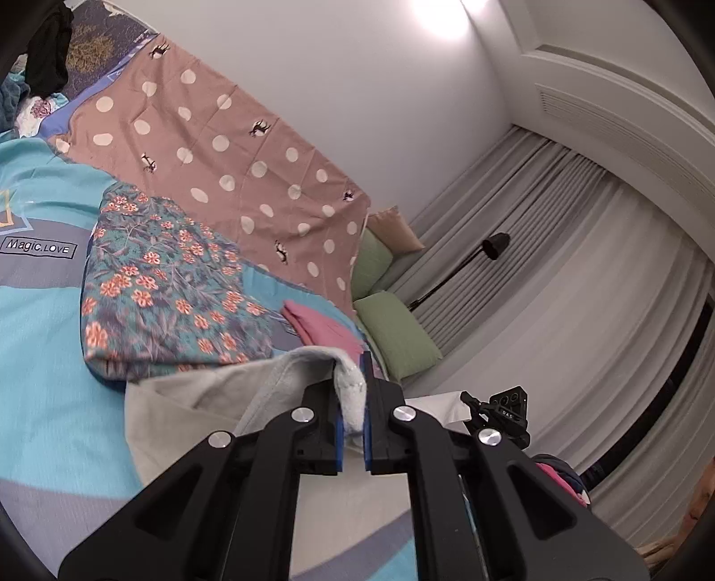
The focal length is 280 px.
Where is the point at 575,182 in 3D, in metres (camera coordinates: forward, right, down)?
(1.216, 1.411, -0.676)

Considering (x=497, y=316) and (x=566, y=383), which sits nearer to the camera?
(x=566, y=383)

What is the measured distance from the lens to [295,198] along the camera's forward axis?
114.1 cm

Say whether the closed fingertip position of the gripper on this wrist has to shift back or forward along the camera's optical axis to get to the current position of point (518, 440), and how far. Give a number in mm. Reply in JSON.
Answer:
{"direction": "forward", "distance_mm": 240}

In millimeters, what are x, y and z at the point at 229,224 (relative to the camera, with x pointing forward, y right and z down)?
(756, -365, -195)

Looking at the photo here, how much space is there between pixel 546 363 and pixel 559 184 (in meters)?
1.10

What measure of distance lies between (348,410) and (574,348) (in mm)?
1489

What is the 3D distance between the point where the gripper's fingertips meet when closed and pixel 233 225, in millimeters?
766

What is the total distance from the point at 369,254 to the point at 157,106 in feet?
4.20

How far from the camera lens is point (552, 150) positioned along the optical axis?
1357mm

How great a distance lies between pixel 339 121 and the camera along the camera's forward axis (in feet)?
3.92

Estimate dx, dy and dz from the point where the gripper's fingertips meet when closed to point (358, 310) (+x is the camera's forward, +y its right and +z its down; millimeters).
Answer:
(1381, 38, 81)

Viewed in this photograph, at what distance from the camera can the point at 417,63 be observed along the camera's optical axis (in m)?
1.12

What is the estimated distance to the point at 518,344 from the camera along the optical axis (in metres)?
1.22

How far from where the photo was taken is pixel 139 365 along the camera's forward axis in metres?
0.17

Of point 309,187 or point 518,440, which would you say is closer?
point 518,440

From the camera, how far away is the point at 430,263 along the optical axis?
1665 millimetres

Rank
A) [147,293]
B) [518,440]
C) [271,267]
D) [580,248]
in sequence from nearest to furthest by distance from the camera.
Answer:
[147,293]
[518,440]
[271,267]
[580,248]

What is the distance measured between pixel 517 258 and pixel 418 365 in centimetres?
81.3

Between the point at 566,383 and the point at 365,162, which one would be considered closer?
the point at 566,383

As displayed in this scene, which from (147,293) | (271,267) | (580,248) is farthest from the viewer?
(580,248)

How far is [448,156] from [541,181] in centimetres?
65.2

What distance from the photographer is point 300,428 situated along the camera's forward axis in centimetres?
7.0

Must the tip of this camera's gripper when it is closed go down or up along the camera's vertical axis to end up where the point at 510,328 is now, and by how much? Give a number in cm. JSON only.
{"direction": "down", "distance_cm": 16.9}

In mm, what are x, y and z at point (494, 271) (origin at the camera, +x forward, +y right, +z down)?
(1404, 804, -105)

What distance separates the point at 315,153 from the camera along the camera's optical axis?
120.2 centimetres
